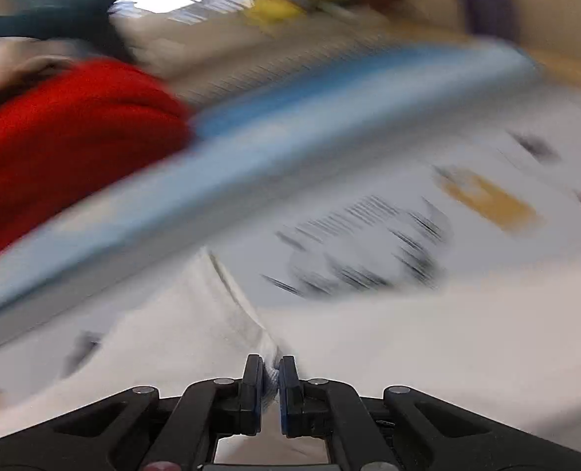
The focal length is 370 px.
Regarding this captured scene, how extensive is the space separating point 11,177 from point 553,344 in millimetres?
764

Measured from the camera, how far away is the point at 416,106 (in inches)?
22.72

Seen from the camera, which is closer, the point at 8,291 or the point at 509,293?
the point at 509,293

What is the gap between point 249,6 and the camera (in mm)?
1089

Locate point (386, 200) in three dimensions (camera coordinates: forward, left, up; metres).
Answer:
(0.393, -0.104, 0.039)

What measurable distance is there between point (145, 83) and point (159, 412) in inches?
26.02

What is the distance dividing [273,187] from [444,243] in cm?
23.4

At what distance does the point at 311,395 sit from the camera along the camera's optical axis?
95mm

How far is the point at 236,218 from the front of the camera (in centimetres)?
43.8

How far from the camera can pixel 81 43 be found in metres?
0.642

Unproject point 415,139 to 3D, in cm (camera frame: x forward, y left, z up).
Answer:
(49.7, -17.9, 14.0)

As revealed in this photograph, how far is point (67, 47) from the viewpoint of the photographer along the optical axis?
0.615m

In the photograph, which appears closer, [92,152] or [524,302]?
[524,302]

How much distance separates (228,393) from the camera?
0.307 ft

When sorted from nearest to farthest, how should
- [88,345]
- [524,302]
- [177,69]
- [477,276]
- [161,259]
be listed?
[524,302] → [477,276] → [88,345] → [161,259] → [177,69]

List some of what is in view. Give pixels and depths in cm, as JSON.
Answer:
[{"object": "white garment", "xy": [448, 342], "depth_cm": 24.0}]

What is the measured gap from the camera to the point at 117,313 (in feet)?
1.161
